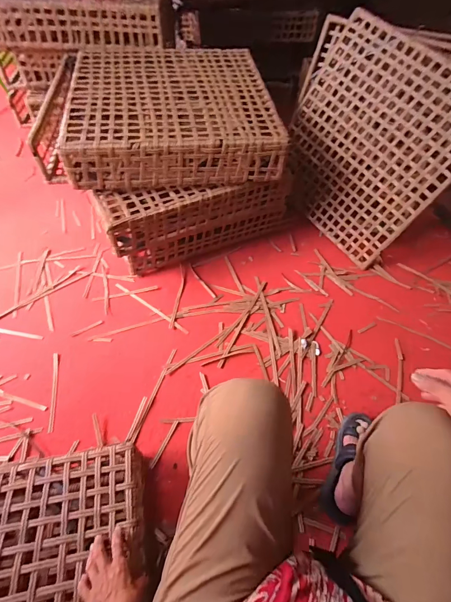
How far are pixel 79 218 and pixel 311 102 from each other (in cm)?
108.7

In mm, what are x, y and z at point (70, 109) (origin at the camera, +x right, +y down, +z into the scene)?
(-459, -567, 935)

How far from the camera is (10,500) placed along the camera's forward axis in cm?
65.4

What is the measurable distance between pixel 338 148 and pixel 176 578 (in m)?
1.386

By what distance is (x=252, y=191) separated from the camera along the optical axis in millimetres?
1075

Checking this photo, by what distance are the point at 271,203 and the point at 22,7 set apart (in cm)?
113.0

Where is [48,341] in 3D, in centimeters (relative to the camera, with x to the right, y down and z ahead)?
(-56.7, 13.0, 101.2)

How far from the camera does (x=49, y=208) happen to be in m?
1.407

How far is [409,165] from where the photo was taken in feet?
3.698

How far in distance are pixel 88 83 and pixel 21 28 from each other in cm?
43.2

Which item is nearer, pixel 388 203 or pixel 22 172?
pixel 388 203

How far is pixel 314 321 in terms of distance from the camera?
3.745 feet

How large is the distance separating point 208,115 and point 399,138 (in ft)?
2.267

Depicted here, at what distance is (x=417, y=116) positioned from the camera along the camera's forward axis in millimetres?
1077

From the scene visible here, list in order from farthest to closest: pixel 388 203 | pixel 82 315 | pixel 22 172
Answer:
pixel 22 172, pixel 388 203, pixel 82 315

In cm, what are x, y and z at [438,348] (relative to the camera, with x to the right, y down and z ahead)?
(76.5, 17.0, 113.1)

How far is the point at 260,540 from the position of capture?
36.2 centimetres

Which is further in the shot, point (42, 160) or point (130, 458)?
point (42, 160)

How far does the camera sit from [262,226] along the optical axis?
131.8 centimetres

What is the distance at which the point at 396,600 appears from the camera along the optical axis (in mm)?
366

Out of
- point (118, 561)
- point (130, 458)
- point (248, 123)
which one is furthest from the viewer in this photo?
point (248, 123)

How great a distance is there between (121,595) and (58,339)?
720 mm

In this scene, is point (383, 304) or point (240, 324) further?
point (383, 304)
